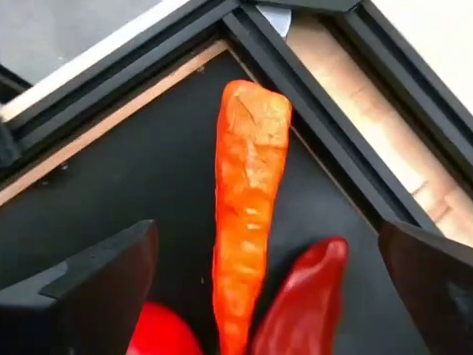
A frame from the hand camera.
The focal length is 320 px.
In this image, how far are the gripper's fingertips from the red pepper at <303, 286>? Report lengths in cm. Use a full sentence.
Distance from the claw tips to the red pepper at <303, 286> is estimated at 6.3 cm.
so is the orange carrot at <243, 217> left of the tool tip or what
Yes
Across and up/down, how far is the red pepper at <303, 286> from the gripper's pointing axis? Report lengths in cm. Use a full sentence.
Aligning the claw with the red pepper at <303, 286> in gripper coordinates takes 1.9 cm right and 5.0 cm down.
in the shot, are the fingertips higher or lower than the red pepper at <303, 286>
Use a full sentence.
In the shot, the fingertips appear higher than the red pepper at <303, 286>.
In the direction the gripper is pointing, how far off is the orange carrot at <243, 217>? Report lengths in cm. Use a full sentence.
To be level with the orange carrot at <243, 217>, the gripper must still advance 2.5 cm.
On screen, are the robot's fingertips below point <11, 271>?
No.
